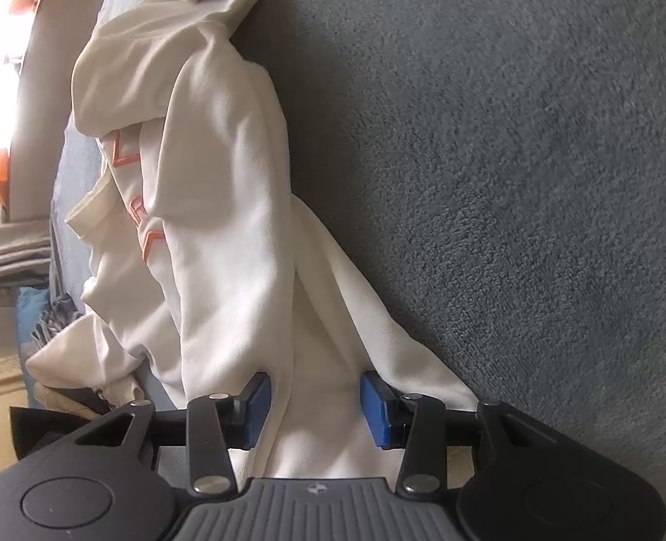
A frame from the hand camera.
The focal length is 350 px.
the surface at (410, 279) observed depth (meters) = 0.13
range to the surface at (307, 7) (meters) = 0.14
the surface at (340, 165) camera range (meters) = 0.14
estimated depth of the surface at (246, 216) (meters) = 0.14
